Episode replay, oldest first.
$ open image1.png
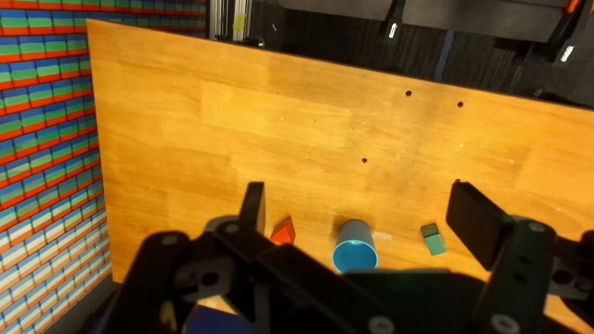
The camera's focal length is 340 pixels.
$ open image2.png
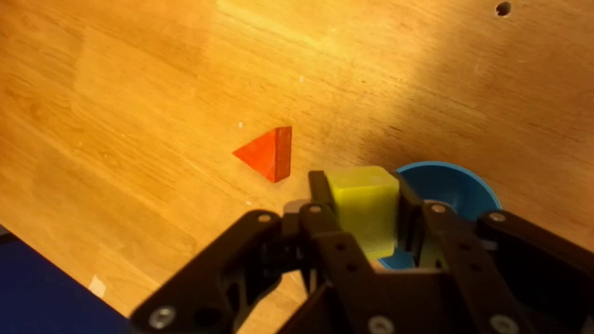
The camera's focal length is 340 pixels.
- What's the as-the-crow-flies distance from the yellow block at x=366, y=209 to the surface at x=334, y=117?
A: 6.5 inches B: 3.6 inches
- A
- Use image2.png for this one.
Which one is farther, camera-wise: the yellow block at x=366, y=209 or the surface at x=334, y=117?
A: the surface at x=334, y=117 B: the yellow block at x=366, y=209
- A
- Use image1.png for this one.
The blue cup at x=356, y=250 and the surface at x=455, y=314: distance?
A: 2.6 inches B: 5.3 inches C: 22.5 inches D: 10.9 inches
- C
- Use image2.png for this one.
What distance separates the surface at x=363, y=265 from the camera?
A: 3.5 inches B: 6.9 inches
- A
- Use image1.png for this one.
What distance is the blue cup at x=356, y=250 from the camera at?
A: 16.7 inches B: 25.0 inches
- B
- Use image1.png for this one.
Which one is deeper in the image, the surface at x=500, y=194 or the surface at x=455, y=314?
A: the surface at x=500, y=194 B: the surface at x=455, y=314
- A
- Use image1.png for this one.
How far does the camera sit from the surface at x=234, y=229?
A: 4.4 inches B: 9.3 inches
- A
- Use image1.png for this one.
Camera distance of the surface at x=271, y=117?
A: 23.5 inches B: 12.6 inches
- A
